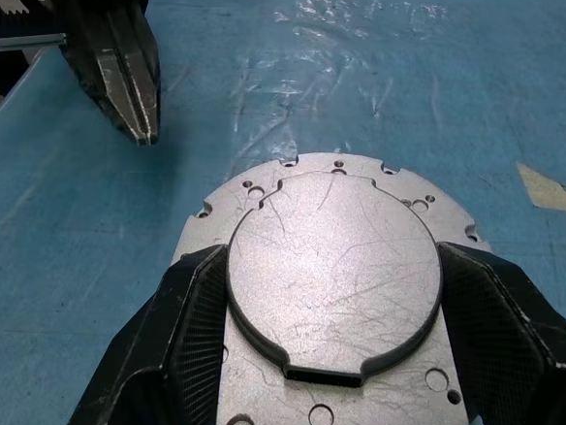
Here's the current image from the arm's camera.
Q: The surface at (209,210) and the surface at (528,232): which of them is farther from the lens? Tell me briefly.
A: Probably the surface at (528,232).
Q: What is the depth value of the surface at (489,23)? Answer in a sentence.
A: The surface at (489,23) sits about 27.9 cm away.
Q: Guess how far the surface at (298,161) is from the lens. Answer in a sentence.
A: It's 12.5 cm away.
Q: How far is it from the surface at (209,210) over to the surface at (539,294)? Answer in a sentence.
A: My estimate is 8.4 cm.
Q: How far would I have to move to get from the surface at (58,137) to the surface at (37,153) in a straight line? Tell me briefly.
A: Best guess: 1.3 cm.
